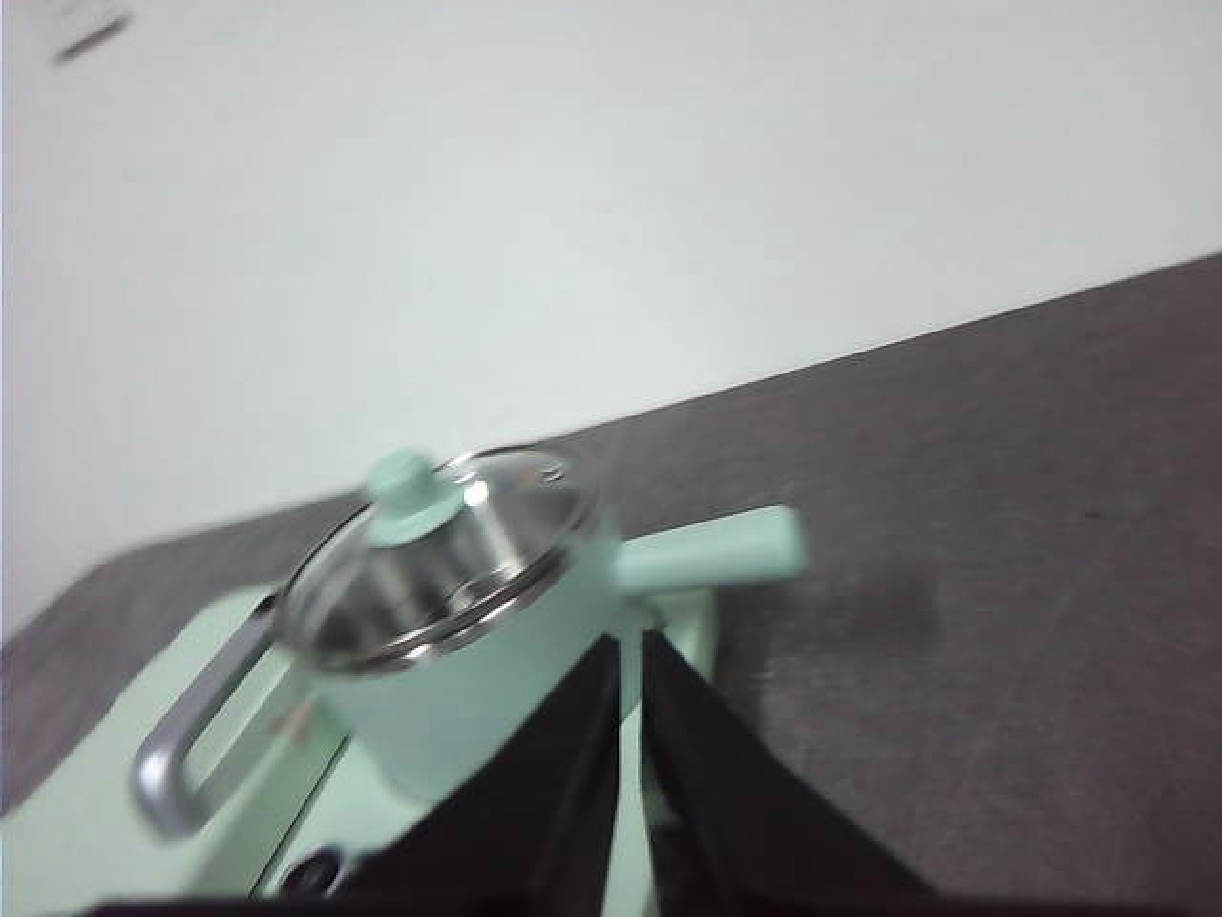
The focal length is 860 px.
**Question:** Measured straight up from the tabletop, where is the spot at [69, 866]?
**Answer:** 90 mm

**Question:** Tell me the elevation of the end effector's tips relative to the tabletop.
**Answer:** 235 mm

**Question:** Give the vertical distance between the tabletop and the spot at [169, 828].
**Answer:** 98 mm

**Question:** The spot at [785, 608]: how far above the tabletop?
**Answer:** 0 mm

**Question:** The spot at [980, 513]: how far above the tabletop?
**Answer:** 0 mm

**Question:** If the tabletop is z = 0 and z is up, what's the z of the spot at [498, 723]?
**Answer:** 93 mm

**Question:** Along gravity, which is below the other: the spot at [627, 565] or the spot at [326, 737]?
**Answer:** the spot at [326, 737]

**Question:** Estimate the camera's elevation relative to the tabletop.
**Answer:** 312 mm

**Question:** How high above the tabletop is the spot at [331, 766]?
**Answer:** 57 mm

